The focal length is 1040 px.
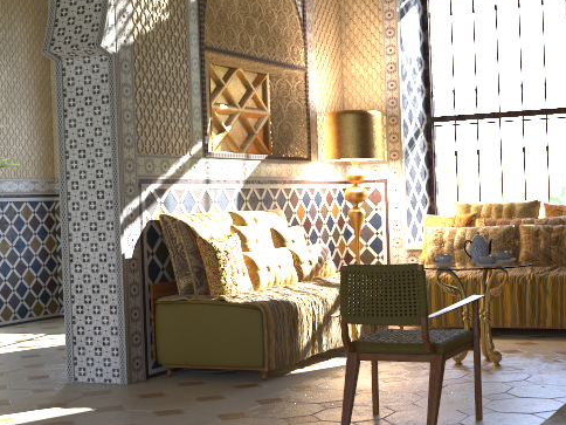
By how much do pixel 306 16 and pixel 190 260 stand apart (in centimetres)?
452

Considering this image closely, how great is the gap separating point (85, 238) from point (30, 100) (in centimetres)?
685

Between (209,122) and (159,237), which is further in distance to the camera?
(209,122)

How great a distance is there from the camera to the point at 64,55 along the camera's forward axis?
33.1ft

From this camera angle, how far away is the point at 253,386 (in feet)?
31.0

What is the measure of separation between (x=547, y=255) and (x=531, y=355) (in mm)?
2042

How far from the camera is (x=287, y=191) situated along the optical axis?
12.8 metres

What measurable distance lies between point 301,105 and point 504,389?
5662 mm

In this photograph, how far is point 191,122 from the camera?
11013mm

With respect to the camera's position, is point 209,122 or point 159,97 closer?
point 159,97

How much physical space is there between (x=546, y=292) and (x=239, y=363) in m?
3.91

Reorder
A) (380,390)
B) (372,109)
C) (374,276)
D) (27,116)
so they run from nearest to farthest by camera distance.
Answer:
(374,276) < (380,390) < (372,109) < (27,116)

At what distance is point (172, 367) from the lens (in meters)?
10.2

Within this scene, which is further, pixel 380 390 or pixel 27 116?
pixel 27 116

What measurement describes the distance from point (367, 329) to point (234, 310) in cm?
228

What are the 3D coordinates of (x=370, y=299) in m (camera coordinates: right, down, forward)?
(0.60, 0.60, 7.12)

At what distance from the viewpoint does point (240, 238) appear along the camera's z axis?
35.7ft

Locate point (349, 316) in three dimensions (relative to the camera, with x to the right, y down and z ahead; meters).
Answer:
(0.46, 0.72, 7.20)

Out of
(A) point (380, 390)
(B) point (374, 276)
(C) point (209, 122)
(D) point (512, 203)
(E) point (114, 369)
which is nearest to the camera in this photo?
(B) point (374, 276)

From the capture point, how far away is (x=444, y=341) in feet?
23.5

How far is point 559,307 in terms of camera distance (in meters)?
11.6

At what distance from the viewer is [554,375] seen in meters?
9.20

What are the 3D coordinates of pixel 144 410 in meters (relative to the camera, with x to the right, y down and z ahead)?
(-1.12, 1.62, 8.62)
